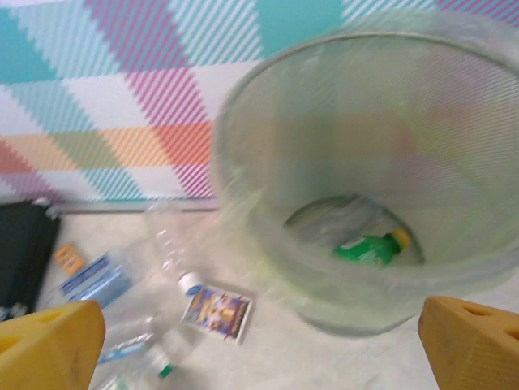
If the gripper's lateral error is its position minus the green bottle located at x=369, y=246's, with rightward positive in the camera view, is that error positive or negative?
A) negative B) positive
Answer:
A) negative
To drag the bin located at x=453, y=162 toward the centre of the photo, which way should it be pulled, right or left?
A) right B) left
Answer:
B) left
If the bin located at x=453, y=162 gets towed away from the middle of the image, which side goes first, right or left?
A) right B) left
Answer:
A) right
